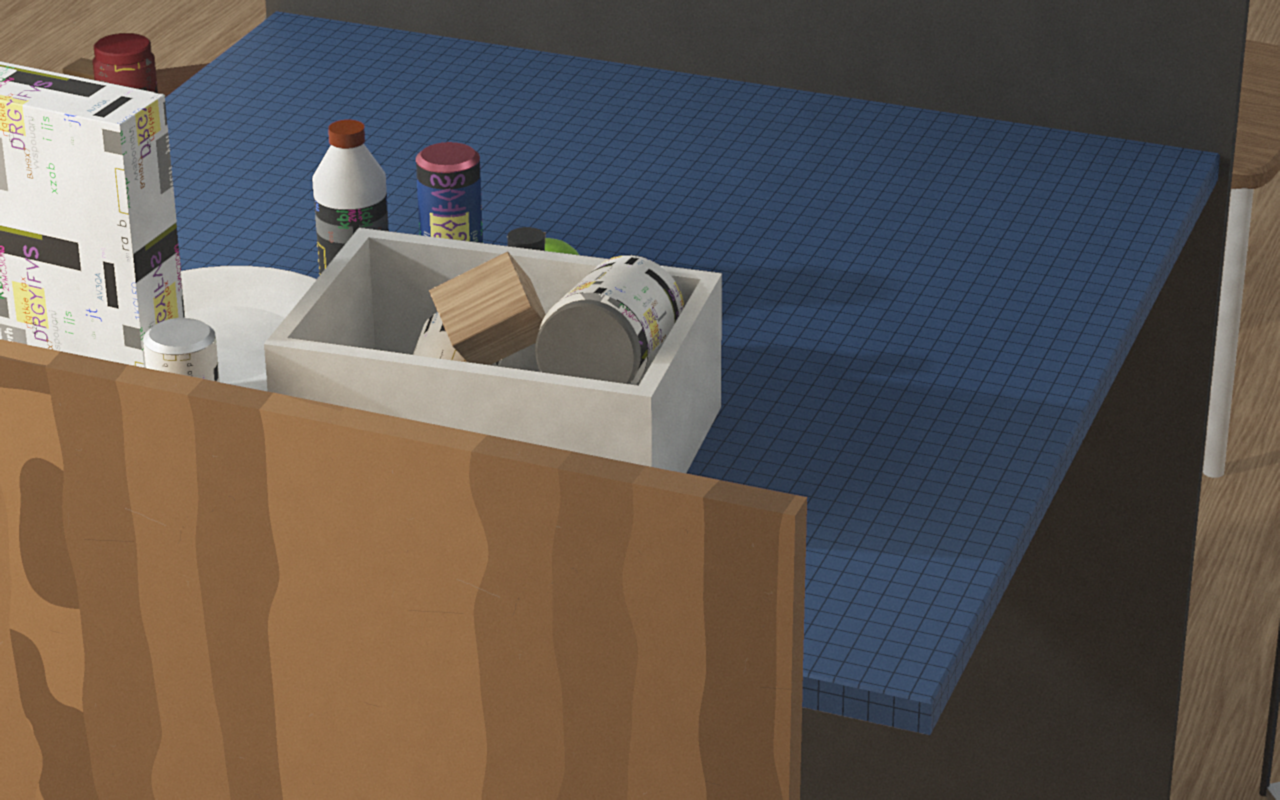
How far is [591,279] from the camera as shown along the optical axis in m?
2.272

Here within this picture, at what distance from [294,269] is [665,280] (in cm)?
43.5

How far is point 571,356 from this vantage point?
2.225 m

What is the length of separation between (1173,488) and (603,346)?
3.149ft

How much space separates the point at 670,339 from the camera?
2.245m

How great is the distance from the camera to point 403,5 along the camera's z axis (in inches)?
120.29

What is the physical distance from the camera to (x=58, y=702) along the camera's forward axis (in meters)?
1.874

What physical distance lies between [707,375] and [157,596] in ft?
2.131

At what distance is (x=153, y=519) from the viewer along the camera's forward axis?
1.772 metres

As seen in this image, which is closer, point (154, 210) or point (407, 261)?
point (154, 210)

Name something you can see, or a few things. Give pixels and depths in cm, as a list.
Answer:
- jar (610, 322): 221.0 cm

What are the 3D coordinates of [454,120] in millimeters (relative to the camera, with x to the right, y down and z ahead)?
(-177, -267, 2877)

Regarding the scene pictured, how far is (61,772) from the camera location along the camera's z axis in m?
1.903

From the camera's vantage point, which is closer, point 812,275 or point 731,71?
point 812,275

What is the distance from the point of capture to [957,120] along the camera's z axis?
286.9cm

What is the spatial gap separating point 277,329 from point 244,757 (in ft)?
1.660

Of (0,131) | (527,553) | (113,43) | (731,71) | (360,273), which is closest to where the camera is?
(527,553)

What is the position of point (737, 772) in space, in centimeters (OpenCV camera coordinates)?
(5.5, 21.0, 169.8)
